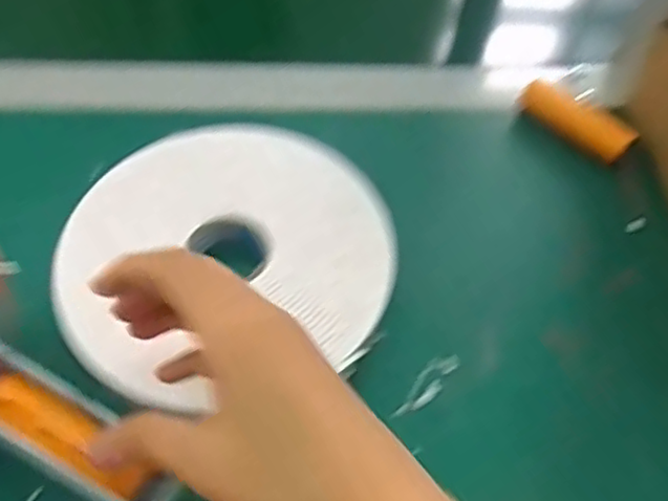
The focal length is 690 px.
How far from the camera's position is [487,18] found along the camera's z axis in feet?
2.60

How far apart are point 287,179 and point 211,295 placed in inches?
6.32

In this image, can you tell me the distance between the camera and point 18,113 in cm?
42.4

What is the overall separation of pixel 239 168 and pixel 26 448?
18.2 centimetres

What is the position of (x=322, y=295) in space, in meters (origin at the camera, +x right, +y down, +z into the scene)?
(-0.006, 0.022, 0.340)

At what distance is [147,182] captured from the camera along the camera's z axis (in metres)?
0.37

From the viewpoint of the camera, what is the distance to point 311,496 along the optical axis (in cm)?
19.4

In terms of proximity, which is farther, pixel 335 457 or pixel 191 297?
pixel 191 297

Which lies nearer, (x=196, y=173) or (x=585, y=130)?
(x=196, y=173)

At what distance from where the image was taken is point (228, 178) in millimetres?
373

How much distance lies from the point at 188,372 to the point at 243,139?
158 mm

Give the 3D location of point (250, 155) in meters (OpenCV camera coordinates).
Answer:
(-0.046, -0.052, 0.380)

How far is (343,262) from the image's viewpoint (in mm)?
350

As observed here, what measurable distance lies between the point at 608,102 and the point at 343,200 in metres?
0.21

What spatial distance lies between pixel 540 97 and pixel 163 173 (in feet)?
0.75

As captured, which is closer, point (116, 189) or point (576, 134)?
point (116, 189)

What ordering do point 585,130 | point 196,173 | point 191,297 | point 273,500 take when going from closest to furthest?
point 273,500 → point 191,297 → point 196,173 → point 585,130

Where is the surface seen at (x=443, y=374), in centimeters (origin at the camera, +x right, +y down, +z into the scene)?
(5.4, 6.1, 33.9)

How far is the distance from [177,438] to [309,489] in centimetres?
4.7

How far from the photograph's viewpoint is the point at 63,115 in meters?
0.43

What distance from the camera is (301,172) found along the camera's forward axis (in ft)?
1.23

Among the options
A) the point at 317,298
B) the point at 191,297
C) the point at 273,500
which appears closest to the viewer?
the point at 273,500

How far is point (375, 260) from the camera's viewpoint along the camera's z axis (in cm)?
35.2
